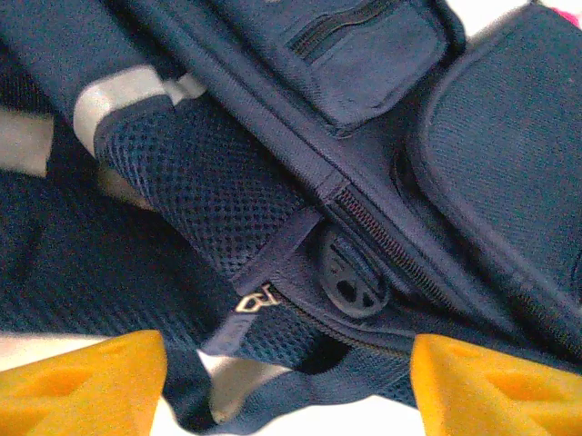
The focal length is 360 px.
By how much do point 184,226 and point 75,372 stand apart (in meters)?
0.051

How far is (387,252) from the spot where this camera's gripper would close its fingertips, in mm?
57

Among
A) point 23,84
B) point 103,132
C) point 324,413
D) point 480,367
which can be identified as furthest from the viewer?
point 324,413

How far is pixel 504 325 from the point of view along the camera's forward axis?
13.1 cm

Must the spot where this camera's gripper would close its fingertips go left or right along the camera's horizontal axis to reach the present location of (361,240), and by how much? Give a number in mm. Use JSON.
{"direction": "right", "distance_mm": 27}

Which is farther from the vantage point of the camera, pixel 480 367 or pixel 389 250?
pixel 389 250

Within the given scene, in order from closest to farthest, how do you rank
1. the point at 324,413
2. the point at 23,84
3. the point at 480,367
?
the point at 480,367
the point at 23,84
the point at 324,413

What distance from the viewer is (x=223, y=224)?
0.115 meters

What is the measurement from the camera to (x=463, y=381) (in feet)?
0.225

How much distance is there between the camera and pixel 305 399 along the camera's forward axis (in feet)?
0.542

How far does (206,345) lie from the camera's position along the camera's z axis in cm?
13.2

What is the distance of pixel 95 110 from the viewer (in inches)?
4.43

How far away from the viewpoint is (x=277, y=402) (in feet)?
0.548

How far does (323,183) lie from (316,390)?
0.093 meters

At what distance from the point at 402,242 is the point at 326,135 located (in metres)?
0.048

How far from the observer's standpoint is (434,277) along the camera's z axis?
5.08 inches

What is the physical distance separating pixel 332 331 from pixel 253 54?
10.8cm

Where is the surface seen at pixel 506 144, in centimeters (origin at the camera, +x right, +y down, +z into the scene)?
(10.6, -3.7, 17.1)

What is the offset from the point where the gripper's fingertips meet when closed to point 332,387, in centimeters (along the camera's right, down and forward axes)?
(2.0, 3.8, 6.0)

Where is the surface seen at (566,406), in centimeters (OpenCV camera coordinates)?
(4.7, 3.1, 5.9)

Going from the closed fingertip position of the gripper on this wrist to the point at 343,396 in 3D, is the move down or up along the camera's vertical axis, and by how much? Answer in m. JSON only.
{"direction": "down", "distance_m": 0.043}

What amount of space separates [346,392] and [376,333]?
42 mm

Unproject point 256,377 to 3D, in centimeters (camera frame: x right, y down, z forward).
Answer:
(-1.3, 7.4, 16.8)

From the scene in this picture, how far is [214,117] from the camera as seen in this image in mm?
134

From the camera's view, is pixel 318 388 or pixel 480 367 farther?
pixel 318 388

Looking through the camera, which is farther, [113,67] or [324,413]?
[324,413]
